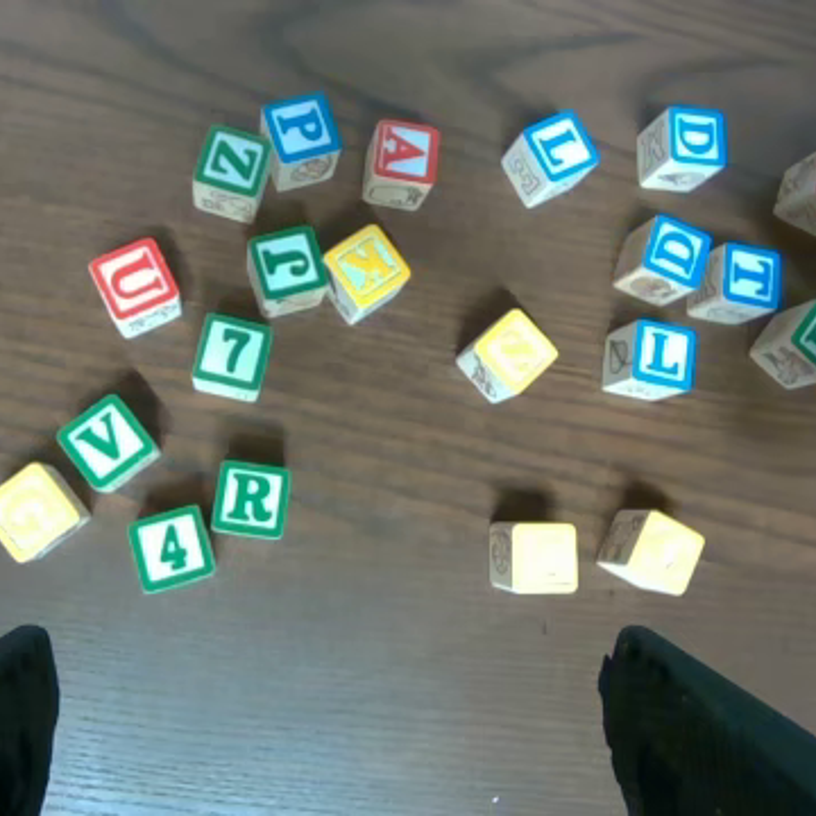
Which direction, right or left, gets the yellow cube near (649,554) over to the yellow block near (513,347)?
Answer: Left.
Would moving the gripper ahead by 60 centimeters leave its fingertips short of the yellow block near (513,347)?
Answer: No.
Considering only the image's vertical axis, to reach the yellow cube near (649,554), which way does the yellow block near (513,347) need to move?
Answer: Down.
